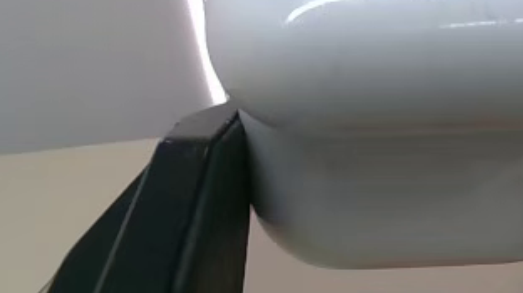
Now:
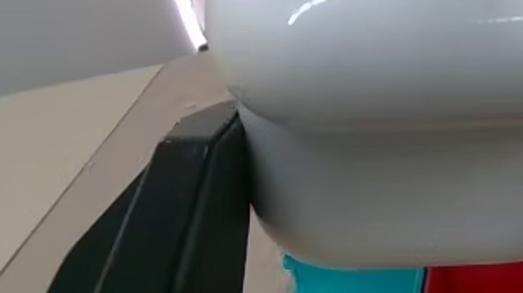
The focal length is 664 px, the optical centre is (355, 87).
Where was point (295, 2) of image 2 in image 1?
moved
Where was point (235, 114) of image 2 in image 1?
on the gripper
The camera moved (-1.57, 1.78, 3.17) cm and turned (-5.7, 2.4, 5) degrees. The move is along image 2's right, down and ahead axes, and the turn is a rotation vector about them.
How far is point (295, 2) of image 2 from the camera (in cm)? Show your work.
Same point in image 1: it moved, so can't triangulate
Estimated depth ≈ 7.5 cm
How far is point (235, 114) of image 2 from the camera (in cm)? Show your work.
Same point in image 1: it moves with the camera, so can't triangulate
Estimated depth ≈ 9.2 cm
